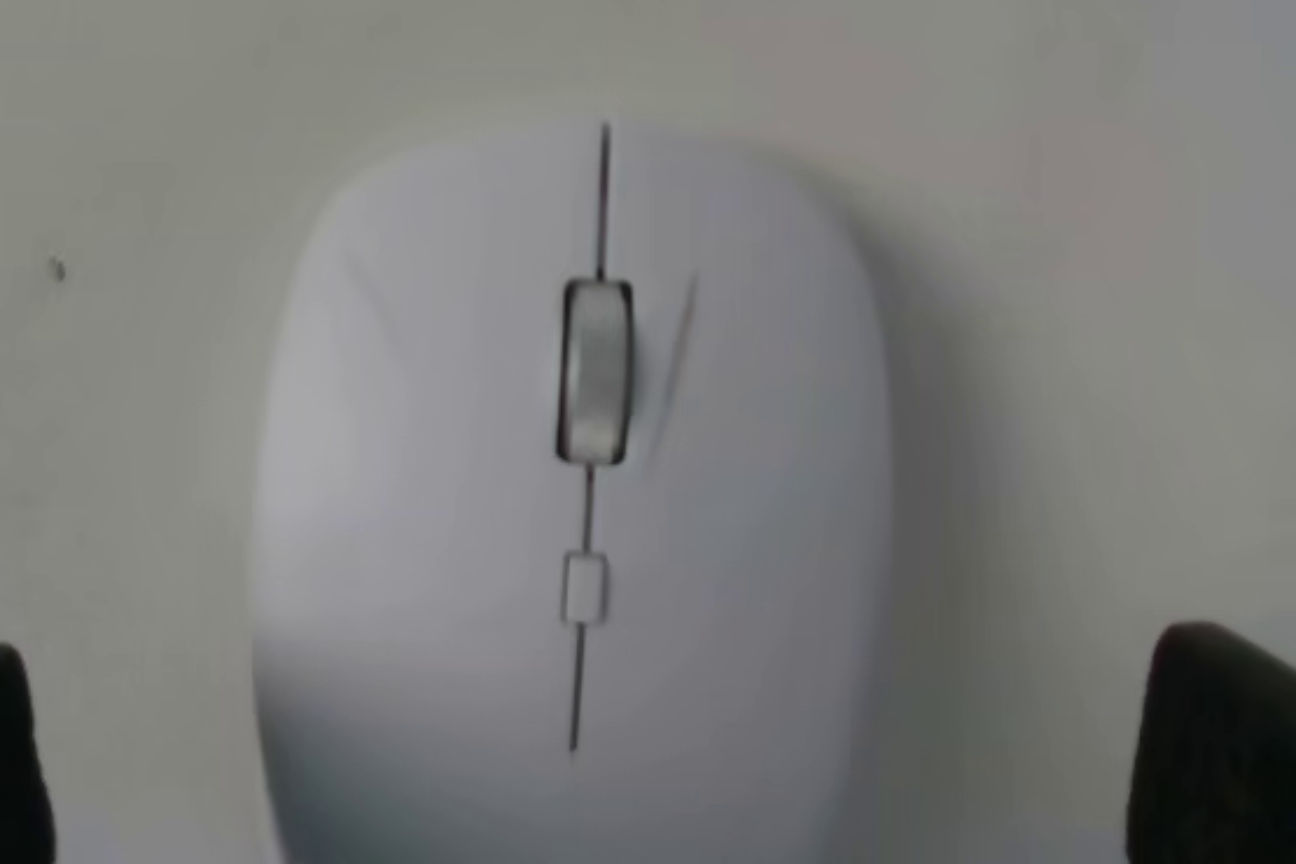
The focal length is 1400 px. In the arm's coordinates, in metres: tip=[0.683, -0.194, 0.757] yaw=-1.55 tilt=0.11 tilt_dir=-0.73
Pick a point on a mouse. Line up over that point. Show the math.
Mouse: at (575, 514)
Going straight down, the gripper lands at: (585, 594)
Offset right in the image: about -0.001 m
Offset up in the image: about 0.007 m
Image right, in the arm's axes = (cos(yaw), sin(yaw)) = (cos(-1.55), sin(-1.55)) = (0.021, -1.000)
Image up, in the arm's axes = (-sin(yaw), cos(yaw)) = (1.000, 0.021)
Move = offset right * image right + offset up * image up = -0.001 * (0.021, -1.000) + 0.007 * (1.000, 0.021) = (0.007, 0.001) m
New position = tip + move = (0.683, -0.194) + (0.007, 0.001) = (0.690, -0.193) m
Distance to move = sqrt(0.007^2 + 0.001^2) = 0.007 m
Lined up before moving (within 0.02 m)? 0.007 < 0.02, so yes
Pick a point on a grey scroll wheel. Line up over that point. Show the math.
Grey scroll wheel: at (596, 370)
Going straight down, the gripper lands at: (585, 594)
Offset right in the image: about 0.001 m
Offset up in the image: about 0.020 m
Image right, in the arm's axes = (cos(yaw), sin(yaw)) = (cos(-1.55), sin(-1.55)) = (0.021, -1.000)
Image up, in the arm's axes = (-sin(yaw), cos(yaw)) = (1.000, 0.021)
Move = offset right * image right + offset up * image up = 0.001 * (0.021, -1.000) + 0.020 * (1.000, 0.021) = (0.020, -0.001) m
New position = tip + move = (0.683, -0.194) + (0.020, -0.001) = (0.703, -0.195) m
Distance to move = sqrt(0.020^2 + (-0.001)^2) = 0.02002 m
Lined up before moving (within 0.02 m)? 0.02002 >= 0.02, so no
